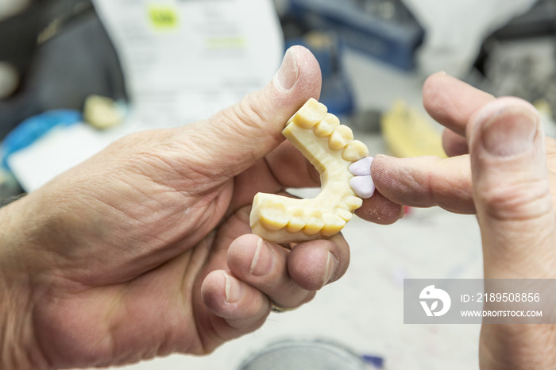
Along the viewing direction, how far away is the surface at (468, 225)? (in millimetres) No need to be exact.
Roughly 490 mm from the viewpoint.
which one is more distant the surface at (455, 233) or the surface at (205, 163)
The surface at (455, 233).
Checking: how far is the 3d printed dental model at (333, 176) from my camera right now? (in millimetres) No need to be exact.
Roughly 337 mm from the viewpoint.
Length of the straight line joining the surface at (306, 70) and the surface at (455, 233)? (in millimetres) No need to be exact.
It comes to 200 mm.
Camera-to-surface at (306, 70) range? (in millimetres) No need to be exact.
Depth: 332 mm.
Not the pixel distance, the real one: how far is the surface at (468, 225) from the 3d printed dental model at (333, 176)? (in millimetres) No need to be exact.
roughly 184 mm
